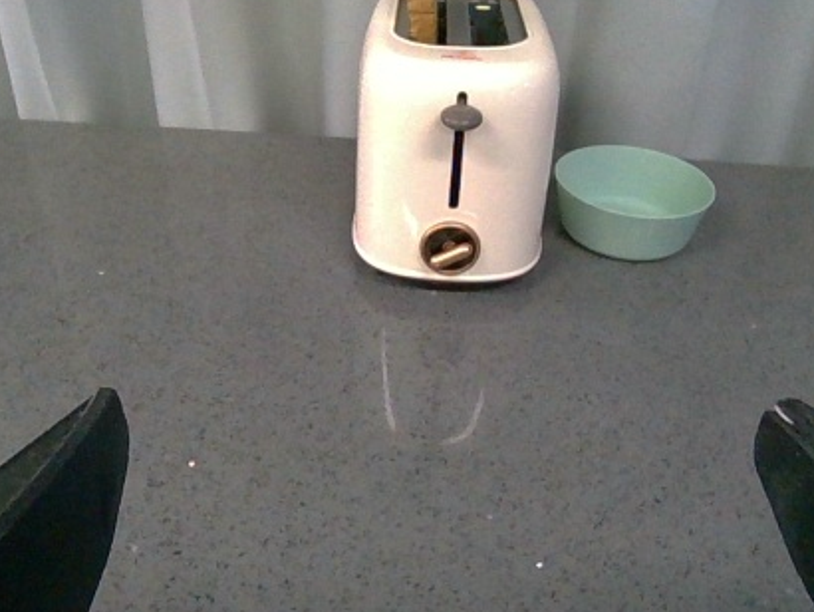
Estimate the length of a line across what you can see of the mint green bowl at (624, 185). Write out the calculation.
Actual size: about 11.4 cm
Edges: (558, 202), (713, 202)
Apparent size = 713 - 558 = 155 px
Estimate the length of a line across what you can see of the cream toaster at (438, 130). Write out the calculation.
Actual size: about 12.2 cm
Edges: (358, 127), (552, 136)
Apparent size = sqrt((552 - 358)^2 + (136 - 127)^2) = 194 px
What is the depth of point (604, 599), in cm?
35.4
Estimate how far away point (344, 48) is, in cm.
72.6
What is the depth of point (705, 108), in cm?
72.4
